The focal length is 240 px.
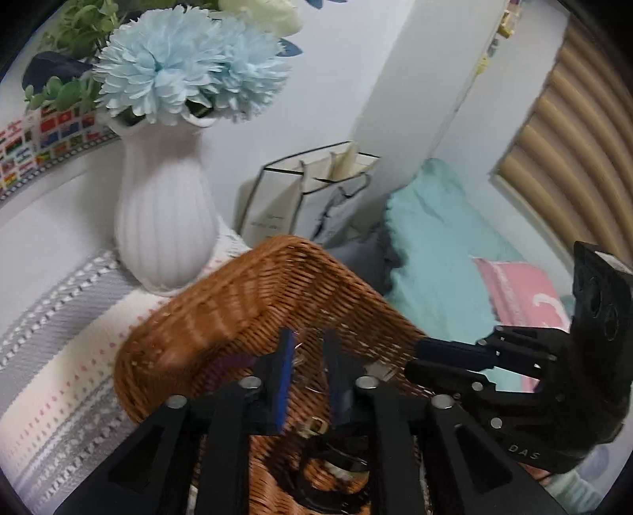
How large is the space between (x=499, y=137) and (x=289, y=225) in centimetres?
115.7

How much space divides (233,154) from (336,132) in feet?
0.999

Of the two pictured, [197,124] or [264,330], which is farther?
[264,330]

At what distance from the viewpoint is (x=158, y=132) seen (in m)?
0.095

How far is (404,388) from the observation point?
0.646 ft

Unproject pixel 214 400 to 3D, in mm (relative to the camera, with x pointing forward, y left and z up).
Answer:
(74, 35, -47)

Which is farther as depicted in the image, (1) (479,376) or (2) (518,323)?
(2) (518,323)

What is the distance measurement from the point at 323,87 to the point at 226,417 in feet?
1.504

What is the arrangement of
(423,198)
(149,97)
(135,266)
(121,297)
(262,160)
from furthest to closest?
(423,198) > (262,160) > (121,297) > (135,266) > (149,97)

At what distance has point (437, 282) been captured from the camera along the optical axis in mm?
302

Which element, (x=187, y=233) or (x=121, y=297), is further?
(x=121, y=297)

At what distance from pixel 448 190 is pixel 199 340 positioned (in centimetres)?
79.9

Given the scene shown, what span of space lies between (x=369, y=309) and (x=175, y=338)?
153mm

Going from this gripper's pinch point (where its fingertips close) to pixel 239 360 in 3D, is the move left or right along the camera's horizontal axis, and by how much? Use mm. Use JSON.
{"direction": "left", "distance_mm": 57}

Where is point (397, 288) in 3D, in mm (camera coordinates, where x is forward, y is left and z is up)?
(267, -98, -20)

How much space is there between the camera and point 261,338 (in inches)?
8.01

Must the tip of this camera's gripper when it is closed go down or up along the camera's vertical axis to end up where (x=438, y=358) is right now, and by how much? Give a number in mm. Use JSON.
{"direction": "down", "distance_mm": 27}

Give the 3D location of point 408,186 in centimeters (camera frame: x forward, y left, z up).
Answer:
(57.6, -25.4, 22.0)

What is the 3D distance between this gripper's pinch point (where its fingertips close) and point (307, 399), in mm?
79

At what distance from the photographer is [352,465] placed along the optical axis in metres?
0.112

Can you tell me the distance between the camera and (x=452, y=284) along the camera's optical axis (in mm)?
362

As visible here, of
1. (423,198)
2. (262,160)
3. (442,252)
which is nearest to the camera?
(262,160)

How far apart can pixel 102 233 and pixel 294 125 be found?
327 mm

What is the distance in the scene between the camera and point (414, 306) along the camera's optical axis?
0.262m

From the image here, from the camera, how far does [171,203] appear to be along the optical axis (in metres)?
0.134

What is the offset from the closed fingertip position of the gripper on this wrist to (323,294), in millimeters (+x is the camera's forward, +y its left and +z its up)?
(87, -11, 14)

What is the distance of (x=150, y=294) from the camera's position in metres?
0.198
